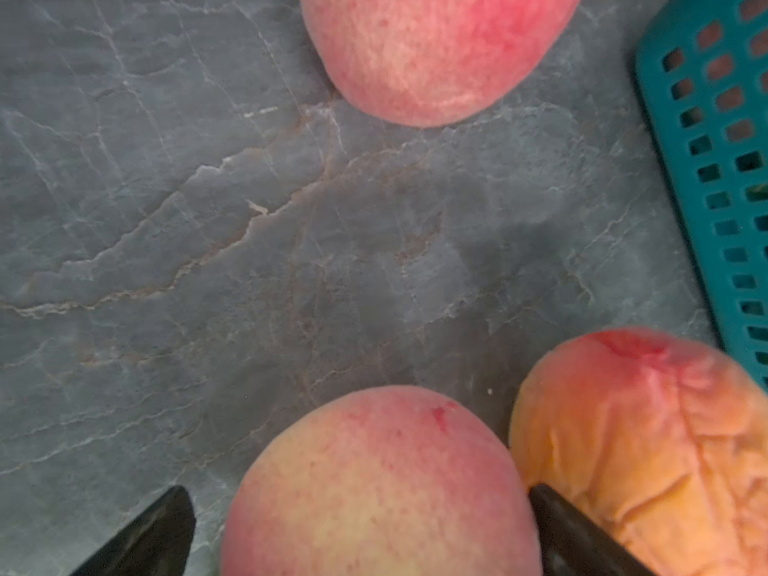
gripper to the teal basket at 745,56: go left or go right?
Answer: Right
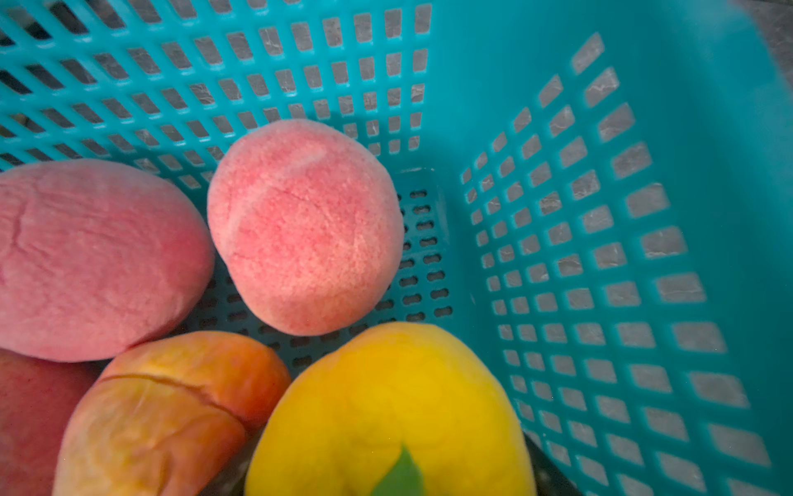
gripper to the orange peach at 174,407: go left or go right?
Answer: Left
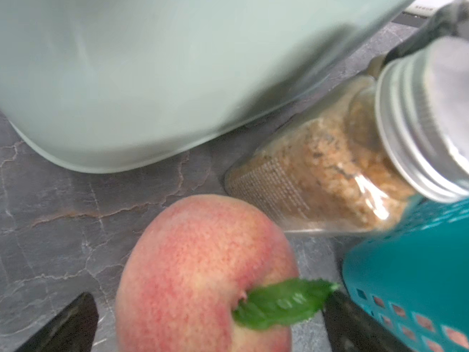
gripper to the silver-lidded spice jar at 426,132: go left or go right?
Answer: Right
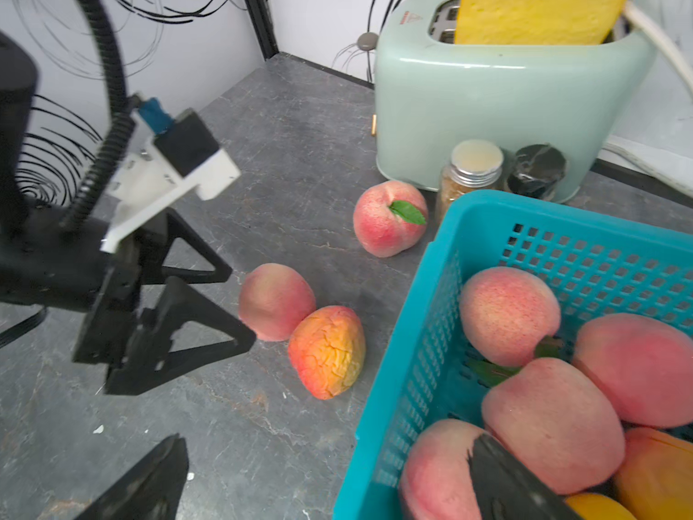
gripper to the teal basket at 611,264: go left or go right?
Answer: Right
